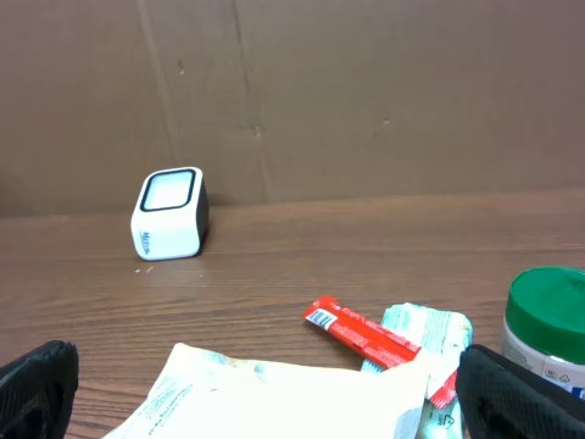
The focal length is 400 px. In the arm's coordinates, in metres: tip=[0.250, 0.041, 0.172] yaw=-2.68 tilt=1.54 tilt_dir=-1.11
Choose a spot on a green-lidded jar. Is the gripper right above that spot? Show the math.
Green-lidded jar: at (572, 322)
Going straight down, the gripper lands: below the picture
Error right in the picture: about 0.150 m
Error up in the picture: about 0.092 m
Picture right, in the arm's axes = (cos(yaw), sin(yaw)) = (cos(-2.68), sin(-2.68)) = (-0.895, -0.445)
Picture up, in the arm's axes = (-sin(yaw), cos(yaw)) = (0.445, -0.895)
Move = error right * picture right + error up * picture up = 0.150 * (-0.895, -0.445) + 0.092 * (0.445, -0.895) = (-0.093, -0.149) m
New position = tip + move = (0.250, 0.041) + (-0.093, -0.149) = (0.157, -0.108) m
Distance to move = sqrt((-0.093)^2 + (-0.149)^2) = 0.176 m
Lined up (within 0.02 m)? 0.176 >= 0.02, so no
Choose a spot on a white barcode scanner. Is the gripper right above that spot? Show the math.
White barcode scanner: at (168, 224)
Going straight down, the gripper lands: below the picture
Error right in the picture: about -0.154 m
Error up in the picture: about 0.386 m
Picture right, in the arm's axes = (cos(yaw), sin(yaw)) = (cos(-2.68), sin(-2.68)) = (-0.895, -0.445)
Picture up, in the arm's axes = (-sin(yaw), cos(yaw)) = (0.445, -0.895)
Move = error right * picture right + error up * picture up = -0.154 * (-0.895, -0.445) + 0.386 * (0.445, -0.895) = (0.310, -0.277) m
New position = tip + move = (0.250, 0.041) + (0.310, -0.277) = (0.560, -0.236) m
Distance to move = sqrt(0.310^2 + (-0.277)^2) = 0.416 m
Lined up (within 0.02 m)? 0.416 >= 0.02, so no
